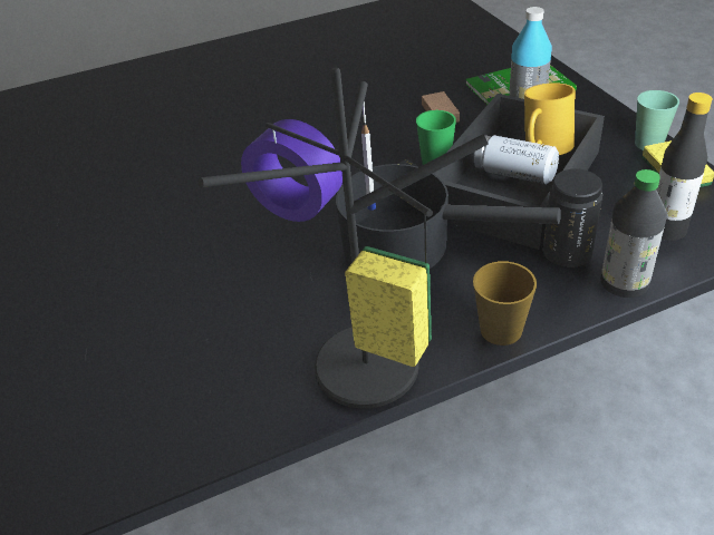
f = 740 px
Input: Along the viewing direction, how far away is the jar @ (518, 159) (centimeters)?
Output: 118.9
Input: Next, the distance between the sponge @ (389, 304) and the jar @ (518, 159). Use centimeters.
Output: 61.3
Input: Which object, the bottle @ (684, 167) or the cup @ (654, 119), has more distance to the camera?
Output: cup
Input: Say whether point (692, 112) sits closer to the lens than the sponge @ (389, 304) does. True or false?
Output: false
